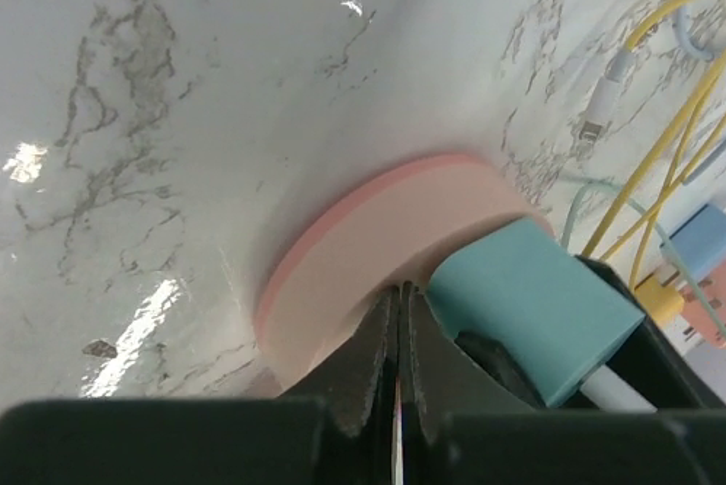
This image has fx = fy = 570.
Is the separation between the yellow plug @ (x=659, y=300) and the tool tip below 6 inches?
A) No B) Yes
A
